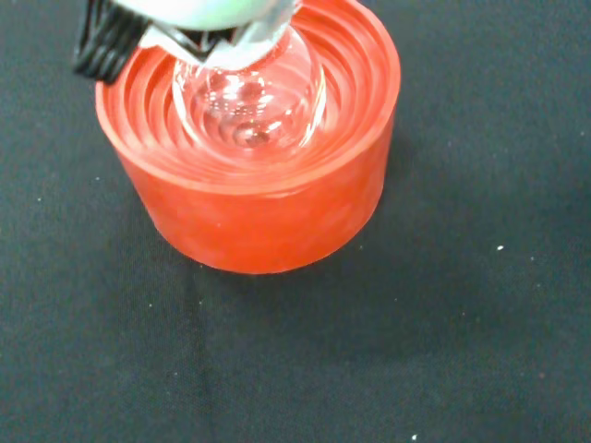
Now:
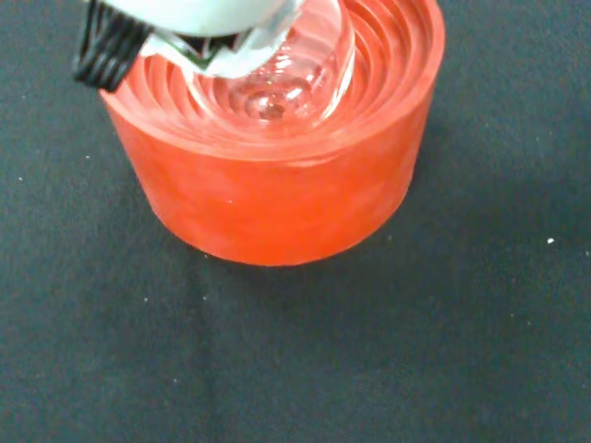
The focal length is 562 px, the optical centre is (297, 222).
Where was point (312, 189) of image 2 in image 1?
[287, 213]
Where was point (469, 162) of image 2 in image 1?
[432, 178]
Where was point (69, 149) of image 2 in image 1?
[81, 171]
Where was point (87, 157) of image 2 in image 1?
[97, 178]
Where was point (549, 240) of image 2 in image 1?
[499, 247]
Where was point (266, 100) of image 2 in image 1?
[251, 131]
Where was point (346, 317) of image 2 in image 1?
[321, 318]
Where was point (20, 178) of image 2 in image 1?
[39, 199]
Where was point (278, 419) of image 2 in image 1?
[263, 405]
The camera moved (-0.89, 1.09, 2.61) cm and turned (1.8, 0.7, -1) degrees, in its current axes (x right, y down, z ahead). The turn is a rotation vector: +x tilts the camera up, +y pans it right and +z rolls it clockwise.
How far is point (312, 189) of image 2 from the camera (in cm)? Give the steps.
Same point in image 1: (287, 213)
Lens distortion: small
Corrected for the turn = (287, 213) rotated by (-1.8, -0.7, 1) degrees = (280, 230)
Disparity in y = 230 - 189 = 41 px
Pixels from centre = 230 - 222 = 8 px
Depth = (focal length · move down - pixels from centre · move ahead) / disparity = (562 · 1.09 - 8 · 2.61) / 41 = (612.58 - 20.88) / 41 = 591.7 / 41 = 14.4 cm
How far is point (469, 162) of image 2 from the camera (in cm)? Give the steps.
Same point in image 1: (432, 178)
Lens distortion: small
Corrected for the turn = (432, 178) rotated by (-1.8, -0.7, 1) degrees = (425, 198)
Disparity in x = 425 - 469 = -44 px
Pixels from centre = 425 - 297 = 128 px
Depth = (focal length · move right - pixels from centre · move ahead) / disparity = (562 · (-0.89) - 128 · 2.61) / (-44) = (-500.18 - 334.08) / (-44) = -834.26 / (-44) = 19.0 cm
